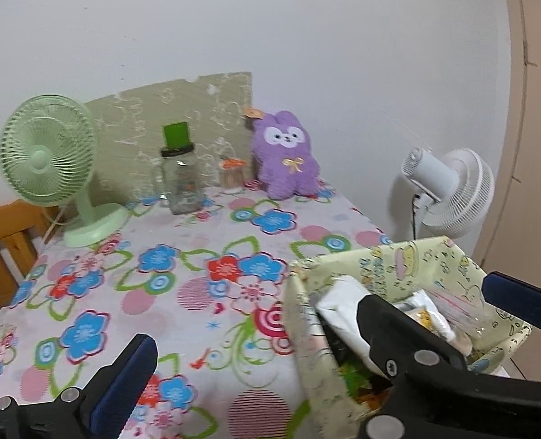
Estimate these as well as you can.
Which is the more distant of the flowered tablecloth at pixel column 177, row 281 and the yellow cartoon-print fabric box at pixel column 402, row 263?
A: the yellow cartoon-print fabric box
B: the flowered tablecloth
B
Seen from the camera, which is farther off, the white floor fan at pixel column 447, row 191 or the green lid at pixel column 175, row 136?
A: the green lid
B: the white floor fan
B
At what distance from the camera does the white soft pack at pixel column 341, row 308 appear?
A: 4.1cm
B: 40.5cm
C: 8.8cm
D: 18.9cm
D
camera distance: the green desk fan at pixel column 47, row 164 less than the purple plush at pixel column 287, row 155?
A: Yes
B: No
A
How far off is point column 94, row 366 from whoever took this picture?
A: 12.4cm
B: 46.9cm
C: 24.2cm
C
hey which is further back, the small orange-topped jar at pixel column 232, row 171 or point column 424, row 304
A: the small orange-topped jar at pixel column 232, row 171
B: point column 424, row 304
A
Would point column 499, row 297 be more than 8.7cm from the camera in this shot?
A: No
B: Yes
B
